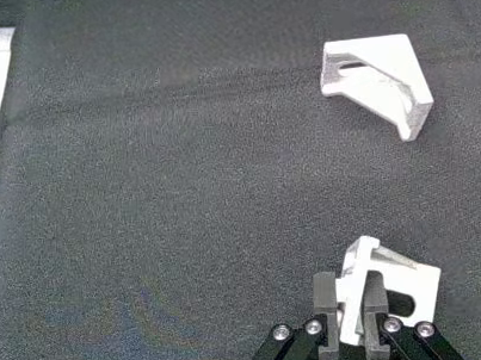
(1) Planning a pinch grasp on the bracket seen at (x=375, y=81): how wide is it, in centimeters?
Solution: 5.4
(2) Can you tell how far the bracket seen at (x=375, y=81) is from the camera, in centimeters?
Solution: 23.1
